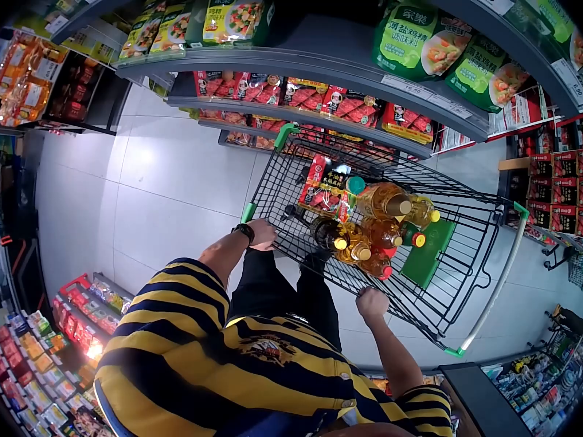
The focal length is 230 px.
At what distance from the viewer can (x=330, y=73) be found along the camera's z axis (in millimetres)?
369

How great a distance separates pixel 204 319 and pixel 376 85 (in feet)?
1.557

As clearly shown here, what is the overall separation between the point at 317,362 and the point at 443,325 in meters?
0.572

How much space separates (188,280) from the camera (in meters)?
0.236

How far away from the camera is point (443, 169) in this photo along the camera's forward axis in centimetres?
125.3

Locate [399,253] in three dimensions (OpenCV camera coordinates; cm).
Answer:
(44.3, 14.3, 83.6)

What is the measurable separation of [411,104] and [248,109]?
52.0 cm

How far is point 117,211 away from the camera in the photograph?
144.1 centimetres

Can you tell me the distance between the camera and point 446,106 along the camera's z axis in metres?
0.325

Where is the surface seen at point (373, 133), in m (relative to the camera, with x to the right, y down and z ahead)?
(0.261, -0.271, 0.647)

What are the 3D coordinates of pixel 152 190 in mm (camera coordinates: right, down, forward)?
(-1034, -204, 1437)

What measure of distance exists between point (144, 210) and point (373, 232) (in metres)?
1.560

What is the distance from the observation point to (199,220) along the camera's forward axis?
1.426 m

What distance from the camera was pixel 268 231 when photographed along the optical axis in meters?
0.625

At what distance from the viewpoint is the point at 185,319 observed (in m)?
0.178

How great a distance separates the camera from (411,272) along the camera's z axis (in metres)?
0.751

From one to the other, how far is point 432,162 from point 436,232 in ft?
2.516
